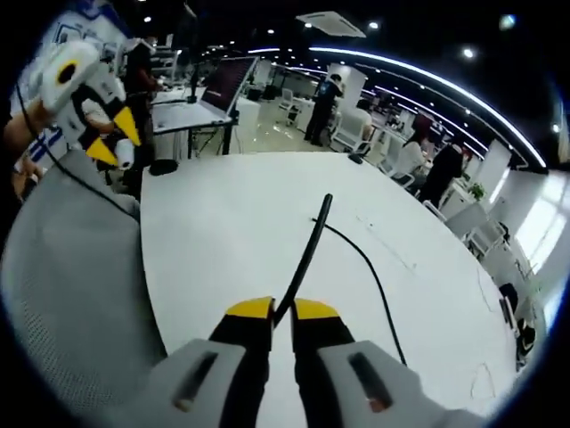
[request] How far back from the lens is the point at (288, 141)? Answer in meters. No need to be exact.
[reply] 3.37
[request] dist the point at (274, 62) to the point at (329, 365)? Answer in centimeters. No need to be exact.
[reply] 673
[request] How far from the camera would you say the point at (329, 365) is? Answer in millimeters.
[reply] 48
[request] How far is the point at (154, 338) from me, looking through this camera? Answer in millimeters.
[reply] 188
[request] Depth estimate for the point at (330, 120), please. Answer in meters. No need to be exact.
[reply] 3.36
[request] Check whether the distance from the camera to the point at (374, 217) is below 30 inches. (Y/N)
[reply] Y.
